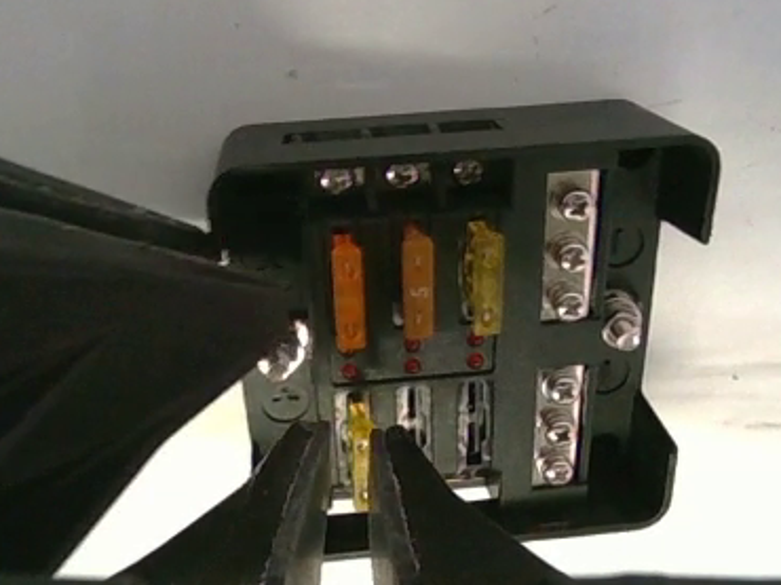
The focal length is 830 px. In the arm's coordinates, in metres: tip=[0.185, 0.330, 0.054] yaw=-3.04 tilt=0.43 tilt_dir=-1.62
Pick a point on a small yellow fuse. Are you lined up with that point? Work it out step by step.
Small yellow fuse: pixel (486, 252)
Going straight down, the gripper lands at: (327, 384)
Offset right in the image ~ 0.030 m
Offset up in the image ~ 0.029 m
Image right, in the arm's axes = (cos(yaw), sin(yaw)) = (cos(-3.04), sin(-3.04)) = (-0.995, -0.101)
Image up, in the arm's axes = (-sin(yaw), cos(yaw)) = (0.101, -0.995)
Move = offset right * image right + offset up * image up = 0.030 * (-0.995, -0.101) + 0.029 * (0.101, -0.995) = (-0.027, -0.032) m
Goal = tip + move = (0.185, 0.330) + (-0.027, -0.032) = (0.158, 0.298) m
Length of the move = sqrt((-0.027)**2 + (-0.032)**2) = 0.042 m
Lined up (within 0.02 m)? 0.042 >= 0.02, so no
